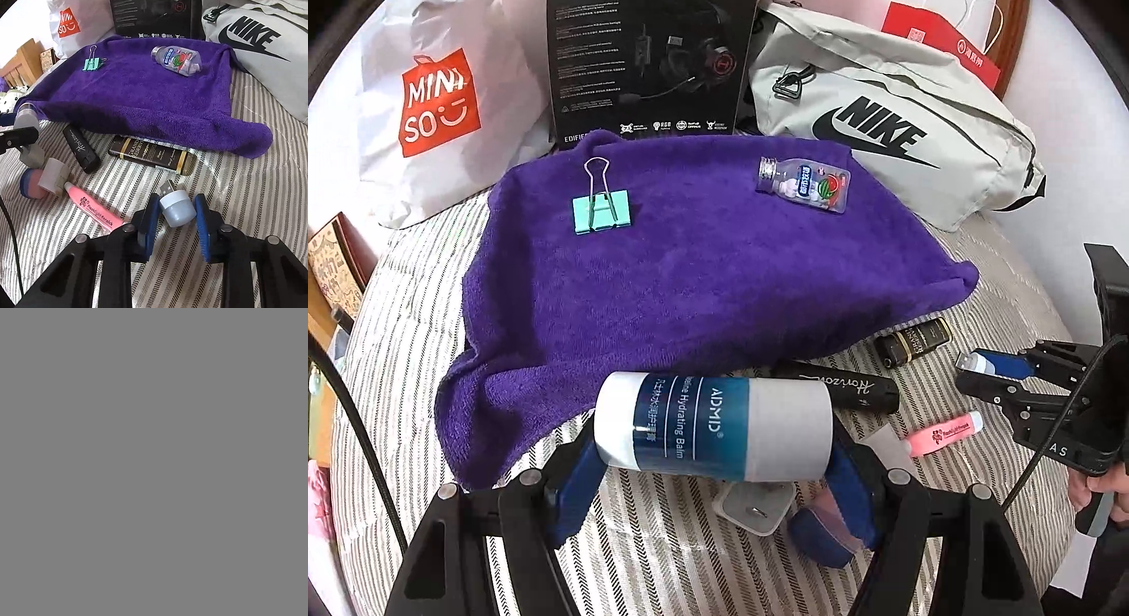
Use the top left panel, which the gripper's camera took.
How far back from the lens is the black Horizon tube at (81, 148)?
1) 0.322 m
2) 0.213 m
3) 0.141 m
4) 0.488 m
3)
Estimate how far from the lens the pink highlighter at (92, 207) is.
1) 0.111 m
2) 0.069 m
1)
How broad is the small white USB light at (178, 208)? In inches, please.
0.8 in
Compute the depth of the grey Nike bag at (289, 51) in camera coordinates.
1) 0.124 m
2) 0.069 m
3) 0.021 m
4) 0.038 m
1)
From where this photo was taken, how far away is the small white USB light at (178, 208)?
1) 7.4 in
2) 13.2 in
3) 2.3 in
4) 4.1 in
4)
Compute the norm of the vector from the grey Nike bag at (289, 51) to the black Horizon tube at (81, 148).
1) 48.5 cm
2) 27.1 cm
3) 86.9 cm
2)
